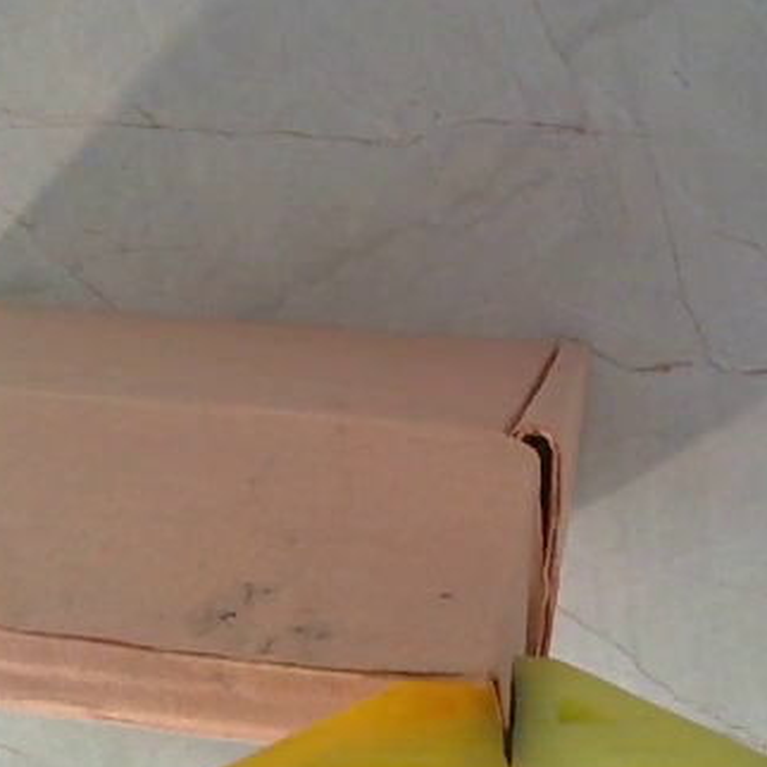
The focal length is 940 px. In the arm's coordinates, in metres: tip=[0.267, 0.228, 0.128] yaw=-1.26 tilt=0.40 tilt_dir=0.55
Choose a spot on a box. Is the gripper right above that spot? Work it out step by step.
Box: at (146, 501)
Going straight down, the gripper lands at: (557, 486)
Gap right in the image ≈ -0.044 m
Gap up in the image ≈ 0.018 m
Image right, in the arm's axes = (cos(yaw), sin(yaw)) = (cos(-1.26), sin(-1.26)) = (0.306, -0.952)
Image up, in the arm's axes = (-sin(yaw), cos(yaw)) = (0.952, 0.306)
Move = gap right × image right + gap up × image up = -0.044 × (0.306, -0.952) + 0.018 × (0.952, 0.306) = (0.004, 0.047) m
Target = tip + move = (0.267, 0.228) + (0.004, 0.047) = (0.271, 0.275) m
Length of the move = √(0.004² + 0.047²) = 0.047 m
Lined up (within 0.02 m)? 0.047 ≥ 0.02, so no
